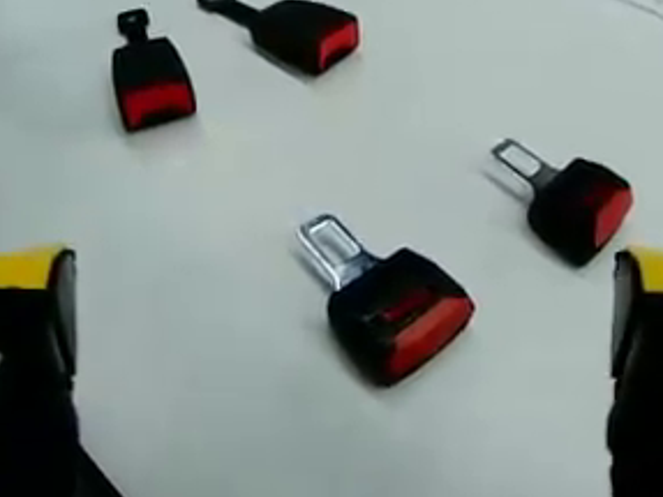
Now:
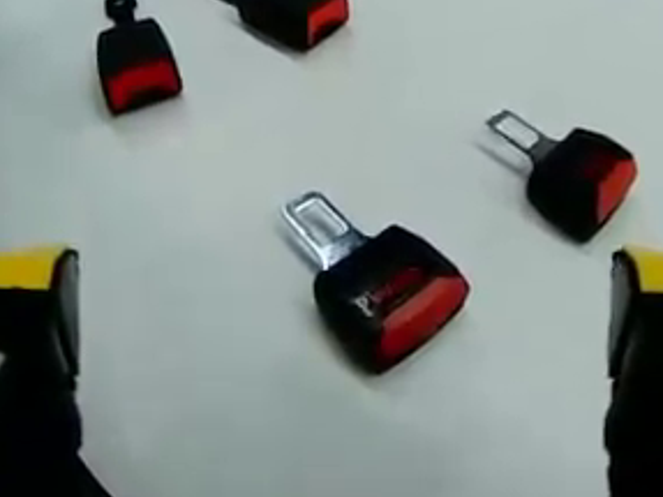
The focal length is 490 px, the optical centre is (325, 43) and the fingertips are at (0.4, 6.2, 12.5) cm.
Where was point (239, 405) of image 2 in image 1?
[251, 416]
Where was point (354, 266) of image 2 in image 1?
[366, 287]
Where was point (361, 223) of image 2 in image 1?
[372, 245]
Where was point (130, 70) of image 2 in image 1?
[145, 89]
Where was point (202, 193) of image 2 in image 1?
[216, 212]
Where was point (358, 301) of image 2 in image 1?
[370, 319]
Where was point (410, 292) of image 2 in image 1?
[419, 311]
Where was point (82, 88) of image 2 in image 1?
[95, 105]
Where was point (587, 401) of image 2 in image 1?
[586, 417]
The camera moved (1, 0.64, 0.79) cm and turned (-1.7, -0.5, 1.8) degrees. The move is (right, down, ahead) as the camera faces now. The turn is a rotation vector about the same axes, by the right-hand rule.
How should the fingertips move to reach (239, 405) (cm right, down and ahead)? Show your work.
Match in image 1: (251, 416)
Lens distortion: too large to triangulate
Estimated depth ≈ 14.6 cm
Right of the camera ≈ -3.3 cm
Down from the camera ≈ 13.7 cm
From the fingertips = (right, down, depth) − fingertips = (-3.3, 13.7, 14.6) − (0.4, 6.2, 12.5) = (-3.7, 7.5, 2.1) cm
Is that point where the fingertips would close? no
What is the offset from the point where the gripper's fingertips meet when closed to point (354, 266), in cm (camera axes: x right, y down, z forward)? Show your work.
Match in image 1: (366, 287)
Lens distortion: too large to triangulate
Estimated depth ≈ 17.4 cm
Right of the camera ≈ 1.1 cm
Down from the camera ≈ 8.6 cm
From the fingertips = (right, down, depth) − fingertips = (1.1, 8.6, 17.4) − (0.4, 6.2, 12.5) = (0.7, 2.4, 4.9) cm
Is that point where the fingertips would close? no
